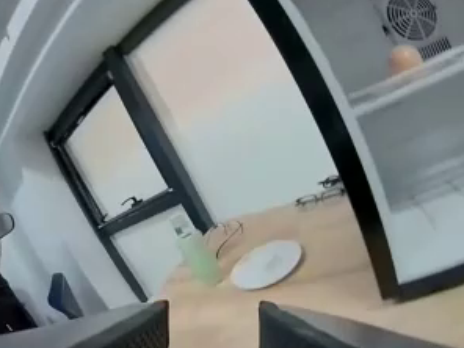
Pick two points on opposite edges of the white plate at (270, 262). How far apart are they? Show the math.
Physical size ≈ 14.9 cm
Opposite edges: (233, 282), (300, 248)
Size in pixels = √((300 − 233)² + (282 − 248)²) = 75 px
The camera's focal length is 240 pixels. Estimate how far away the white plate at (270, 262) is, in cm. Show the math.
Distance = focal length × physical size / size in pixels = 240 × 14.9 / 75 = 47.7 cm
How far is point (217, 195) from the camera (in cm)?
123.4
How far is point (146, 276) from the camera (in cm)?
172.0
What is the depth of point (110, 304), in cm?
158.4
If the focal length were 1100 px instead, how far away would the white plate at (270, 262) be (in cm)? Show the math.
Distance = focal length × physical size / size in pixels = 1100 × 14.9 / 75 = 218.5 cm
